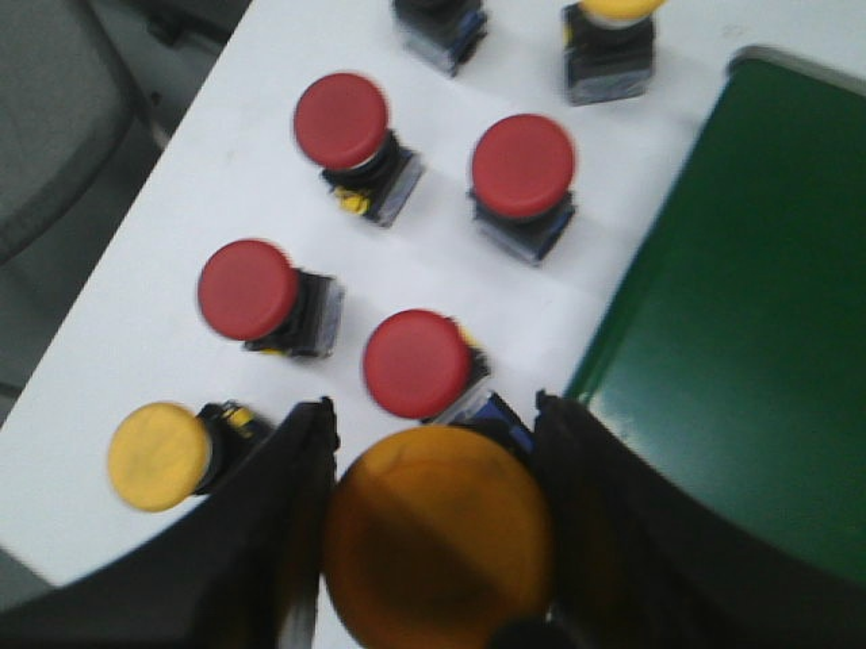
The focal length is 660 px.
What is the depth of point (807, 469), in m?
0.211
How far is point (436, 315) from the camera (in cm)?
23.5
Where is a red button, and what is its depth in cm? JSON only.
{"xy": [248, 283], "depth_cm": 24.6}
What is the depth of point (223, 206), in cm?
33.8
